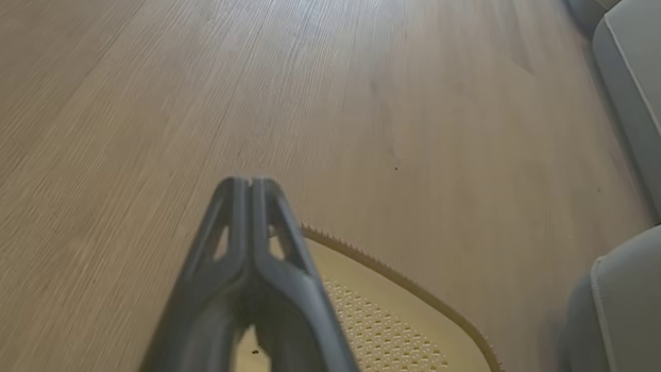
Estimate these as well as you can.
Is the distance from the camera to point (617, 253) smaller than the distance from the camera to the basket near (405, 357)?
No
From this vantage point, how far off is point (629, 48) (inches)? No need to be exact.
~62 in
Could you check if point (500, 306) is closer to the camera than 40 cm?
No
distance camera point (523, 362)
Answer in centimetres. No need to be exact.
~81 cm
